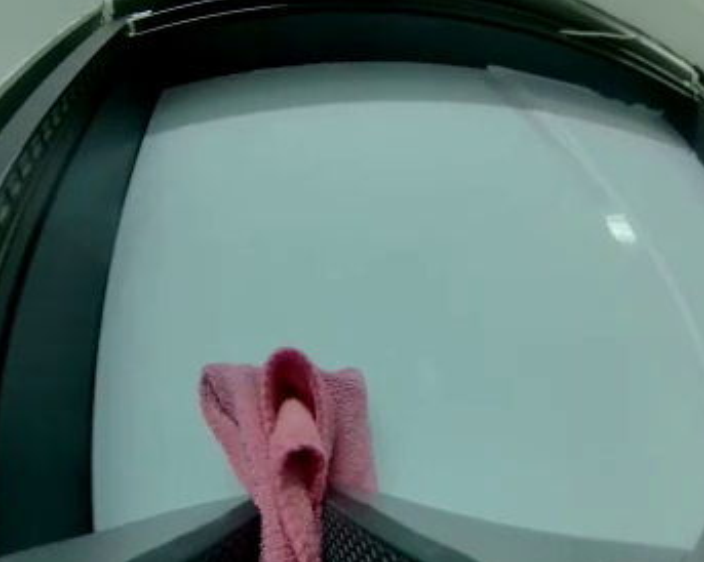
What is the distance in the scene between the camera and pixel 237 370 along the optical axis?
0.099 m

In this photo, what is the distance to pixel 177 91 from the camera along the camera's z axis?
275mm

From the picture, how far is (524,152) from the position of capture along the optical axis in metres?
0.259

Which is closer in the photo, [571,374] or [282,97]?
[571,374]

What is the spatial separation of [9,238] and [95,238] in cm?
6.5

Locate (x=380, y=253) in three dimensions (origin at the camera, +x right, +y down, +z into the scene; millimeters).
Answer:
(16, -16, 179)

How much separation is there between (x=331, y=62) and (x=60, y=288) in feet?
1.114

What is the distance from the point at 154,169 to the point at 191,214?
68mm

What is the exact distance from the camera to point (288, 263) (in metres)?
0.169

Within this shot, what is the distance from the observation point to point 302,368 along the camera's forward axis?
100mm

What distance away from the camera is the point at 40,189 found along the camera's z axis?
0.104 meters

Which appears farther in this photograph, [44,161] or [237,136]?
[237,136]

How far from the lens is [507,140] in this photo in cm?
26.5

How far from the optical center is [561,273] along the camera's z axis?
189 mm

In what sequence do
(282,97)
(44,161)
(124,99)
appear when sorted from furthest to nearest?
(282,97), (124,99), (44,161)

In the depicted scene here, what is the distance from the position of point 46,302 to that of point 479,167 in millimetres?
285

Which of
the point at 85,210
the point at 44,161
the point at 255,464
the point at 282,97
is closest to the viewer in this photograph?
the point at 255,464

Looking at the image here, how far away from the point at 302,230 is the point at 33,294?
143mm

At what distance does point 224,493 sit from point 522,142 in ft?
1.119

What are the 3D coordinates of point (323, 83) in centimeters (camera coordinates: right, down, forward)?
(-2.2, -19.6, 28.9)

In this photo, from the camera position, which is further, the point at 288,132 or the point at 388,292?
the point at 288,132

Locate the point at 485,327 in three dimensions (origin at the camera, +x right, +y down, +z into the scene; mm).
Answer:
(71, 23, 161)

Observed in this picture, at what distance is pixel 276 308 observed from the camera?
6.04 inches
